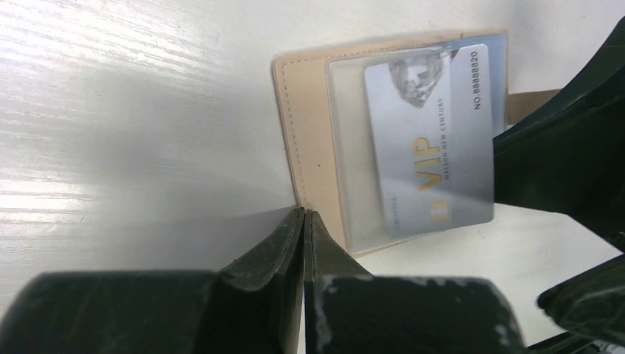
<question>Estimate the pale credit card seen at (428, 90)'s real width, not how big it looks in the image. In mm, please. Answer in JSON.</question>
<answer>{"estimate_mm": 55}</answer>
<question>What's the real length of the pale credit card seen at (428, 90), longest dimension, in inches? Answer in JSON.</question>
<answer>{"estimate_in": 3.5}</answer>
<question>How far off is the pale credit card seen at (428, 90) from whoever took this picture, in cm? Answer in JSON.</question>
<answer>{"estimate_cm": 14.6}</answer>
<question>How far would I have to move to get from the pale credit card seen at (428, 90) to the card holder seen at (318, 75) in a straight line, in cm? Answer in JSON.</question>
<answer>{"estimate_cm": 5.2}</answer>
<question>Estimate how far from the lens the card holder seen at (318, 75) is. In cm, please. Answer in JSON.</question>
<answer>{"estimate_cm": 13.9}</answer>
